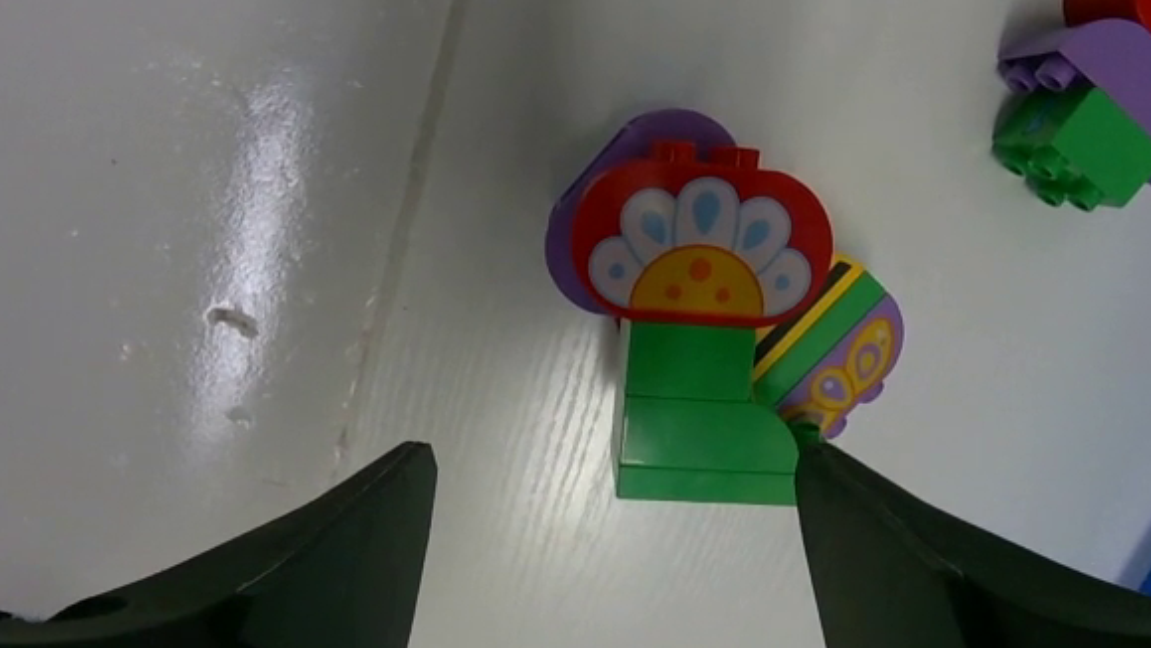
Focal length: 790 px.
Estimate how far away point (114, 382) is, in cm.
24.1
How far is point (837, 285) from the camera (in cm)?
22.4
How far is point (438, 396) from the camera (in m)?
0.25
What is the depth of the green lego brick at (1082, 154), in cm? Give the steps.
Real size ≈ 4.3 cm
Edge pixels: (1022, 100), (1130, 197)
Size in pixels = √((1130 - 1022)² + (197 - 100)²) = 145 px
Depth = focal length · real size / size in pixels = 790 · 4.3 / 145 = 23.4 cm
